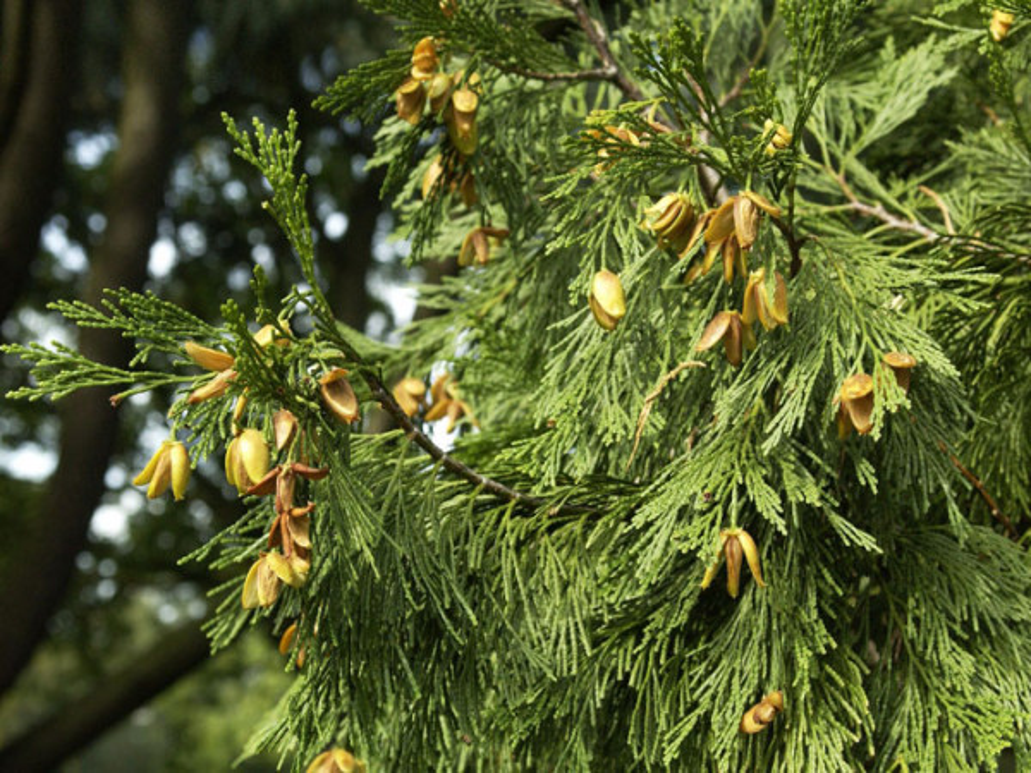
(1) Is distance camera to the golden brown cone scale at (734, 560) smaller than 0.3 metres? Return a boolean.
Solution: false
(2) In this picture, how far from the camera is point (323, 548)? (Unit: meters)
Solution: 0.471 metres
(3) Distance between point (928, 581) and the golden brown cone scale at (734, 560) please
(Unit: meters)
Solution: 0.093 metres
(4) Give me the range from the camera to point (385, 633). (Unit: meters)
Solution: 0.497 metres
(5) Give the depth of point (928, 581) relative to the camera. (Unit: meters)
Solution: 0.521 metres
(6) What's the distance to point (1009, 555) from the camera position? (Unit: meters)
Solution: 0.527 metres
